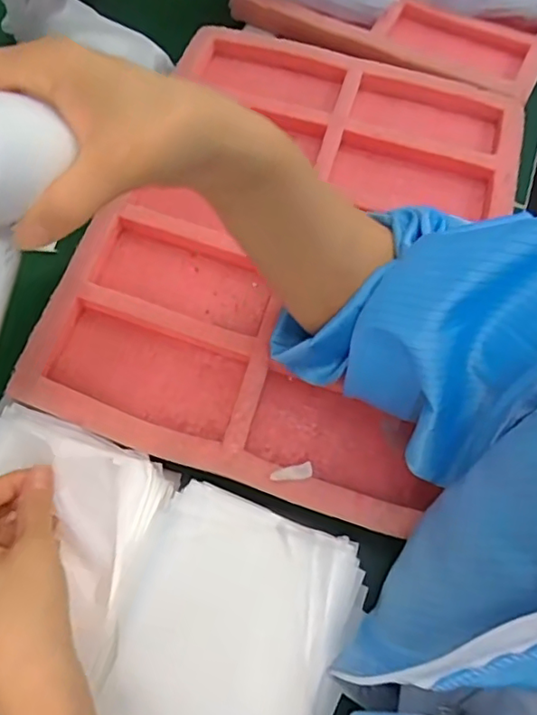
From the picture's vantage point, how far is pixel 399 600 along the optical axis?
32.7cm

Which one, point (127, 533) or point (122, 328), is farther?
point (122, 328)

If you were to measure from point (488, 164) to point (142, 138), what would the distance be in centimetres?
39.7

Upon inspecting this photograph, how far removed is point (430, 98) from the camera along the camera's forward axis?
565 mm

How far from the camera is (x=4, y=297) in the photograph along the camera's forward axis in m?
0.252

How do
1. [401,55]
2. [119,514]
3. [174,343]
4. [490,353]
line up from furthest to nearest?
[401,55]
[174,343]
[119,514]
[490,353]

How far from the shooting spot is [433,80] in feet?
1.846

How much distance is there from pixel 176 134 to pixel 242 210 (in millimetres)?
72

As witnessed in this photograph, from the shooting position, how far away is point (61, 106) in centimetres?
22.4

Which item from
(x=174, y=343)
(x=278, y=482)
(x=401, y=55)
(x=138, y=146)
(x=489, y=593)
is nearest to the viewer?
(x=138, y=146)

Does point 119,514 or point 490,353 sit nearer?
point 490,353

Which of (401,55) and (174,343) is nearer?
(174,343)

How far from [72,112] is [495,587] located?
0.270 meters

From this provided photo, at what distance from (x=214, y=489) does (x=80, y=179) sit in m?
0.235

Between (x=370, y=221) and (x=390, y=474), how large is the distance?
7.01 inches

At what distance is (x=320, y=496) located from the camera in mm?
387

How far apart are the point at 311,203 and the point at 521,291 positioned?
11.6cm

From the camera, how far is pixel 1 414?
1.253ft

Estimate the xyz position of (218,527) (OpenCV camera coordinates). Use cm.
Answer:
(-3.4, 11.1, 37.8)

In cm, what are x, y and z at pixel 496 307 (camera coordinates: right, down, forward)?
(11.7, -2.7, 30.3)

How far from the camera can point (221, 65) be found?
22.29 inches

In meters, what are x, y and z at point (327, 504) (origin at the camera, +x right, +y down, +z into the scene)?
(0.037, 0.096, 0.386)

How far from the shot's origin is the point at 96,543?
0.346 meters
